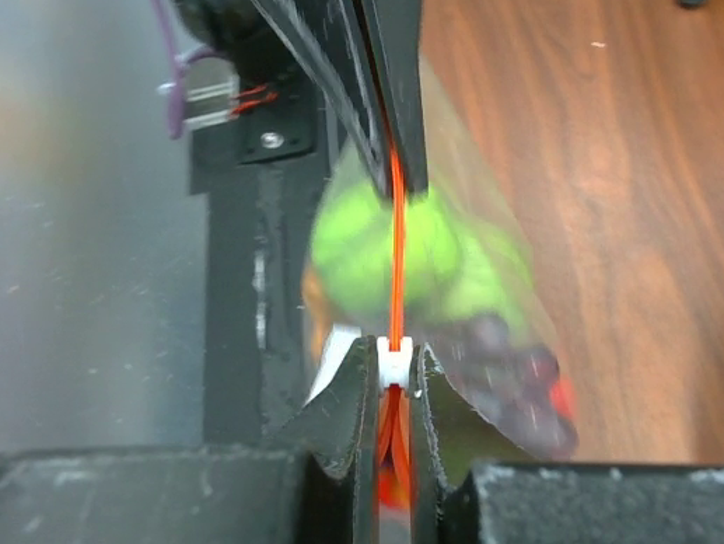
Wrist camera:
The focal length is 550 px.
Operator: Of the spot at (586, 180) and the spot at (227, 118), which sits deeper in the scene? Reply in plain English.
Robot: the spot at (227, 118)
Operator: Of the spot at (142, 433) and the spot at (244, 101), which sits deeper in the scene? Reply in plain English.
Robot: the spot at (244, 101)
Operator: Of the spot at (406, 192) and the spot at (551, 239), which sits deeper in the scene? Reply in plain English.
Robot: the spot at (551, 239)
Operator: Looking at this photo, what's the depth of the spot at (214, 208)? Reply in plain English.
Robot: I'd estimate 47.7cm.
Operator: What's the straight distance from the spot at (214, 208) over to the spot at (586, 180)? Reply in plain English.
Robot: roughly 30.1cm
